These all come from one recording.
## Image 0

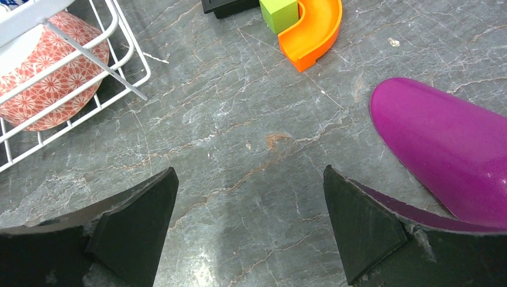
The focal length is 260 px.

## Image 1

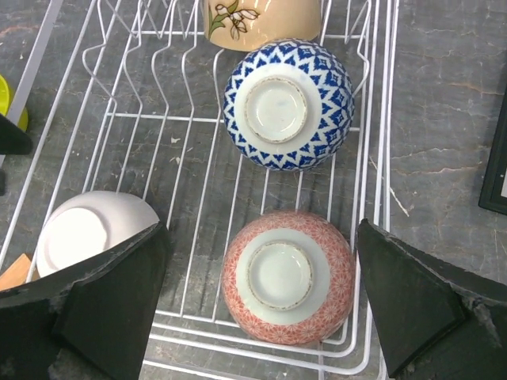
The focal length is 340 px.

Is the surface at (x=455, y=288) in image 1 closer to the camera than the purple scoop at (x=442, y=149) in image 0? yes
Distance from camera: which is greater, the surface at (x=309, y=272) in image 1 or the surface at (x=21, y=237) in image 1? the surface at (x=21, y=237) in image 1
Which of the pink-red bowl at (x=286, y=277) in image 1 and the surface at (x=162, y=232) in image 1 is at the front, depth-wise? the surface at (x=162, y=232) in image 1
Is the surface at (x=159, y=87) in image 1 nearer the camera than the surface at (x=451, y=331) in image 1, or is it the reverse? the surface at (x=451, y=331) in image 1
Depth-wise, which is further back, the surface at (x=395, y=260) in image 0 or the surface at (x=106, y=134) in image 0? the surface at (x=106, y=134) in image 0
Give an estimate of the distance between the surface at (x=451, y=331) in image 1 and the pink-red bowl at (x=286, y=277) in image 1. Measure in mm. 170 millimetres
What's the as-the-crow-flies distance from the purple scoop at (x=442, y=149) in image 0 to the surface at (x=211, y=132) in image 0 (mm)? 158 millimetres
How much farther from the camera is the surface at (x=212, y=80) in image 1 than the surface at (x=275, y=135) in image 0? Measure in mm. 198 millimetres
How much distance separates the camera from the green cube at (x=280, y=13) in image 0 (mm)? 216 millimetres
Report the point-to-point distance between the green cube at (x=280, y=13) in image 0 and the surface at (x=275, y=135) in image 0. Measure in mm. 104 millimetres
